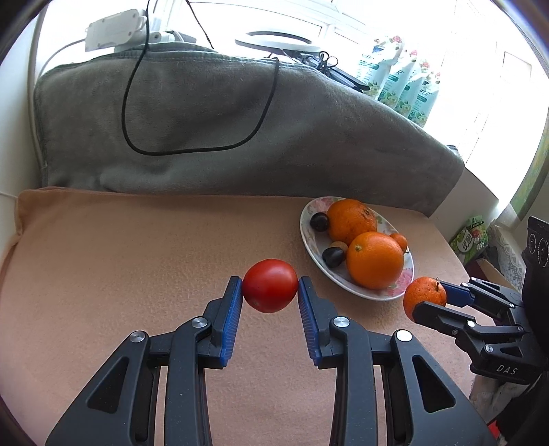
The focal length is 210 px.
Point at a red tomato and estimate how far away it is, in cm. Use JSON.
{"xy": [270, 285], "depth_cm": 10.8}
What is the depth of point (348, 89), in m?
0.22
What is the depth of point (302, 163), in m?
0.26
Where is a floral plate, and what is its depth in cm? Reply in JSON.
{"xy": [395, 292], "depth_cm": 21.0}
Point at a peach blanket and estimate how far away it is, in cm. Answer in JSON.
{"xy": [120, 261], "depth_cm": 18.1}
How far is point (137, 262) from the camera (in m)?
0.19
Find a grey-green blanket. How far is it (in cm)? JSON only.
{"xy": [213, 127], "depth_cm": 21.1}
